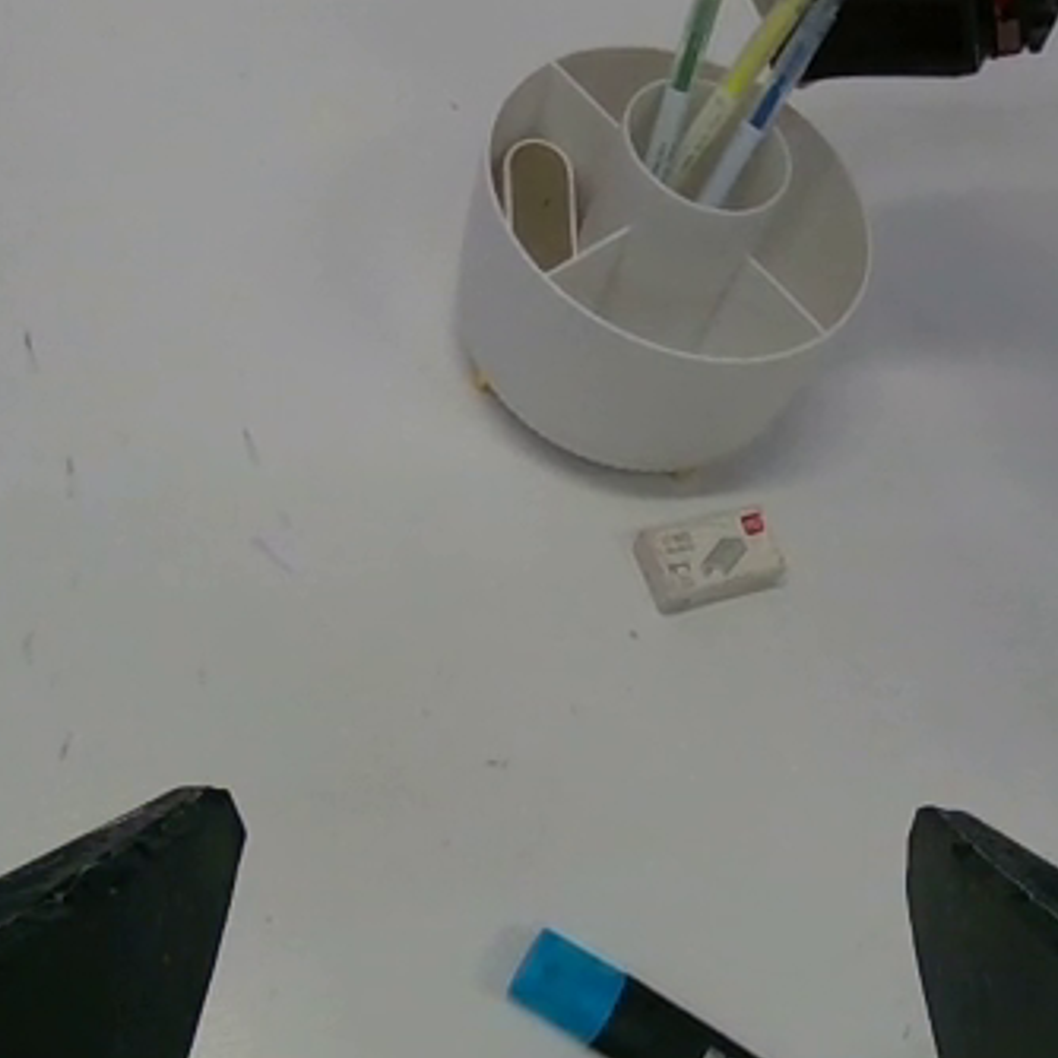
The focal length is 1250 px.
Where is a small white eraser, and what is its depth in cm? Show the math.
Location: (723, 555)
Opposite edges: (644, 575), (773, 543)
Apparent span = √((773 - 644)² + (575 - 543)²) = 133 px
True span ≈ 5.4 cm
Distance from the camera = focal length · true span / apparent span = 1250 · 5.4 / 133 = 50.8 cm
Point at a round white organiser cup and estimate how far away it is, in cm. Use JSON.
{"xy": [654, 356], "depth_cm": 41.9}
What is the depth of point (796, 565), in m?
0.516
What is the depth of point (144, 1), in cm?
53.1
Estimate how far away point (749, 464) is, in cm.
52.8
